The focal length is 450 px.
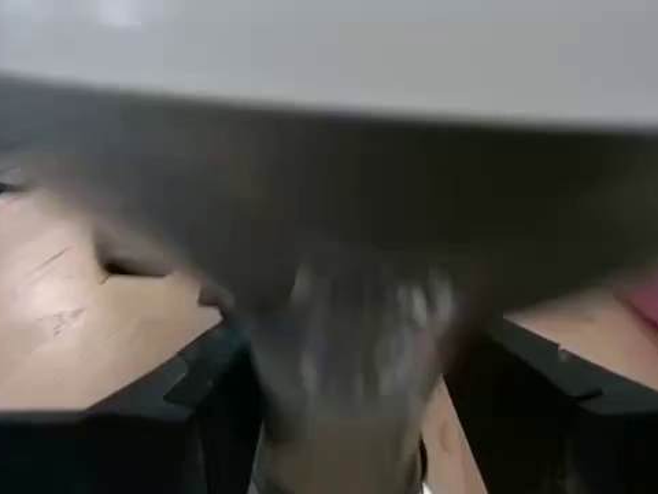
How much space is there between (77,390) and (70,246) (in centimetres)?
15.0

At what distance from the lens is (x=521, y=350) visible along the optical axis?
7.5 centimetres

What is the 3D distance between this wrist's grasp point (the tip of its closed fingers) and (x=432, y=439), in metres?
0.118

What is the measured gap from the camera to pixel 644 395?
6.1 centimetres

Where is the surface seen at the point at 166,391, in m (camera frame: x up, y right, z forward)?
(-0.021, -0.023, 0.063)

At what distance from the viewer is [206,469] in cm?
6.1

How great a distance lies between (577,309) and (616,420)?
24.5 centimetres

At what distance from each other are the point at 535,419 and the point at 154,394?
0.187ft

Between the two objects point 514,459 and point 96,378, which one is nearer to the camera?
point 514,459

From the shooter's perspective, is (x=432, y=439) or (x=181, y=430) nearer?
(x=181, y=430)

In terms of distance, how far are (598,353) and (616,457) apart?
216 mm

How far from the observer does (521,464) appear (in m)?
0.073

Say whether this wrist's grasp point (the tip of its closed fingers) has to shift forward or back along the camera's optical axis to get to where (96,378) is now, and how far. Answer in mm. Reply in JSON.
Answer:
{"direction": "forward", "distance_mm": 105}

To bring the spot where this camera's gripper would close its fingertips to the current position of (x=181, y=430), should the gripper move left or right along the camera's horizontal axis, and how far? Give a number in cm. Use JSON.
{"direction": "left", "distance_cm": 2.5}

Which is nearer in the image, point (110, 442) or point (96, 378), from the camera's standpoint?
point (110, 442)

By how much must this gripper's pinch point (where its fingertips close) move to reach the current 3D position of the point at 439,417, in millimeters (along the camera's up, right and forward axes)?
(-62, 45, 100)

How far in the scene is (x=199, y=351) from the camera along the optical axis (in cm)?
7.5

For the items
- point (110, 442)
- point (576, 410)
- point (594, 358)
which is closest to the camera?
point (110, 442)

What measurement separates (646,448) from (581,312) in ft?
0.820

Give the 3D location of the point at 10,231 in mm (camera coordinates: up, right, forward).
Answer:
(12, -249, 336)

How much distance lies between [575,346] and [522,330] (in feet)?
0.617

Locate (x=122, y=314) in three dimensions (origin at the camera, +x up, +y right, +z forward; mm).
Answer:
(-40, -121, 255)

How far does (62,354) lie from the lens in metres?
0.227

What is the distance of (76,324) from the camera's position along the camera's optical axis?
9.71 inches

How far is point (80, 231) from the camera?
34.2 centimetres

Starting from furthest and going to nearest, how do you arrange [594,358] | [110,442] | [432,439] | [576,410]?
[594,358] > [432,439] > [576,410] > [110,442]

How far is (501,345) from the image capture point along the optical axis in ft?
0.257
